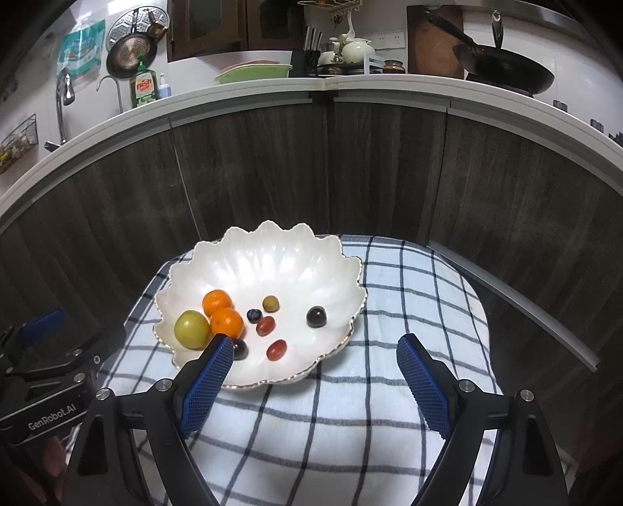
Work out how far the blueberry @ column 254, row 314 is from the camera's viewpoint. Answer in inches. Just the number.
12.3

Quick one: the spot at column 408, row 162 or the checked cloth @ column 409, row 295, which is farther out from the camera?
spot at column 408, row 162

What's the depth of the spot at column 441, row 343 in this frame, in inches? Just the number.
10.8

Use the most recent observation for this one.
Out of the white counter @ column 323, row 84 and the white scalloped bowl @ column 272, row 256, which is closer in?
white scalloped bowl

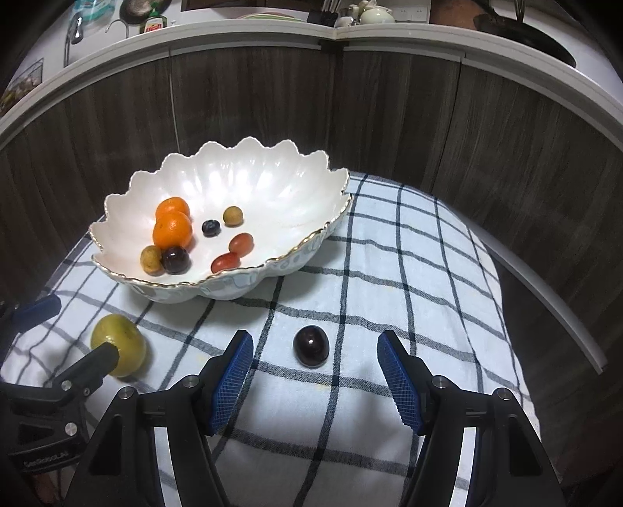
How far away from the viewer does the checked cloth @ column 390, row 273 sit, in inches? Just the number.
9.0

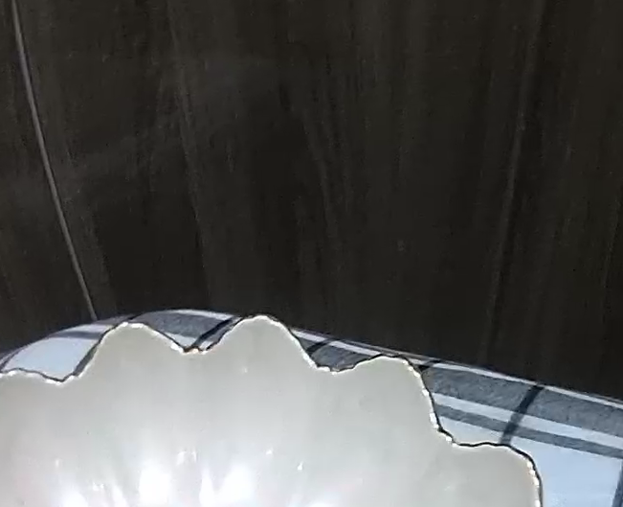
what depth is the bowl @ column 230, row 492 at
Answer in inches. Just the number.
9.5

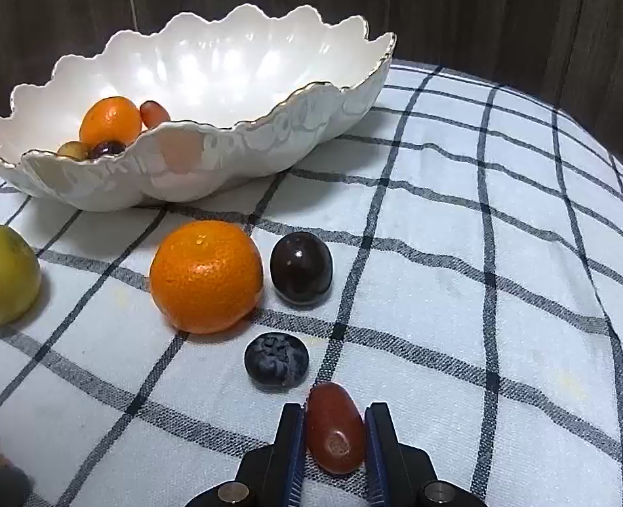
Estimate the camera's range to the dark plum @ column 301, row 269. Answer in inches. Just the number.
6.0

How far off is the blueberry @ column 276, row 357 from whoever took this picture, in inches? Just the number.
5.1

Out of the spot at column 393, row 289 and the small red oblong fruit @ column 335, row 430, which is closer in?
small red oblong fruit @ column 335, row 430

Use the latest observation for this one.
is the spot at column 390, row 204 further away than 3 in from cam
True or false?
true

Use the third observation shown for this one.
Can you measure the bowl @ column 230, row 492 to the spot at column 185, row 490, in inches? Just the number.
0.8

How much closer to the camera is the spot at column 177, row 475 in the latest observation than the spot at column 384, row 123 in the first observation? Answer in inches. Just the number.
14.8

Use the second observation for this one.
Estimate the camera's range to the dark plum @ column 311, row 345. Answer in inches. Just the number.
6.0

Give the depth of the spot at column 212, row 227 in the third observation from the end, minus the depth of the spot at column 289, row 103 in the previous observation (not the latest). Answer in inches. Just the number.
-9.4

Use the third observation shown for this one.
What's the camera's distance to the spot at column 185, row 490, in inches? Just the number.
9.6

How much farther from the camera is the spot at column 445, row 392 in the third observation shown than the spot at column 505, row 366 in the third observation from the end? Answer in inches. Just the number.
6.0

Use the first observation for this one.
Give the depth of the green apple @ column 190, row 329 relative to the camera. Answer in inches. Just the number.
10.0

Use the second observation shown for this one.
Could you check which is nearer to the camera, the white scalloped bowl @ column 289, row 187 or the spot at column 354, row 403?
spot at column 354, row 403

